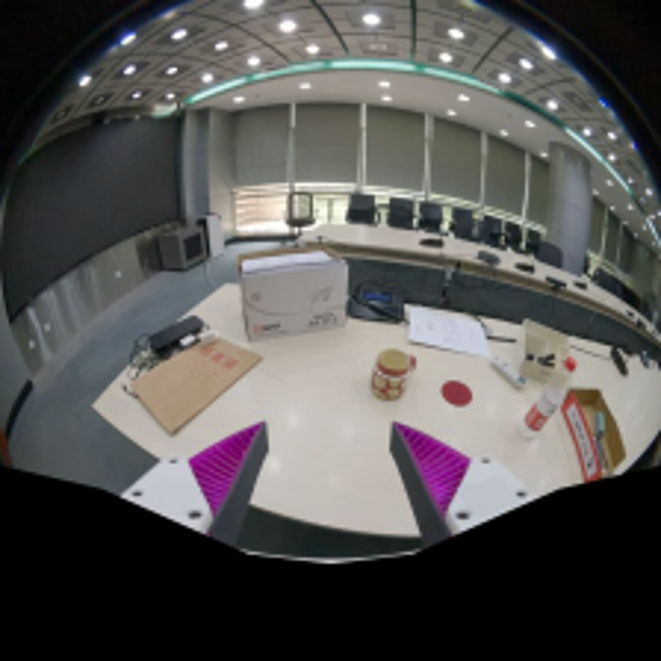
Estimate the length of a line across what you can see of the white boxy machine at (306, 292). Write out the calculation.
Real size ~ 30.5 cm
Edge pixels: (244, 297), (347, 289)
Size in pixels = sqrt((347 - 244)**2 + (297 - 289)**2) = 103 px
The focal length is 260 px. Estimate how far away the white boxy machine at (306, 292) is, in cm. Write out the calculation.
Depth = focal length * real size / size in pixels = 260 * 30.5 / 103 = 77.0 cm
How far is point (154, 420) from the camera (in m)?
0.48
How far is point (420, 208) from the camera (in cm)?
435.5
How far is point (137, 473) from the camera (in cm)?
97.4
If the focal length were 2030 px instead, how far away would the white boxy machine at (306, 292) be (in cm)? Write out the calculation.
Depth = focal length * real size / size in pixels = 2030 * 30.5 / 103 = 601.1 cm
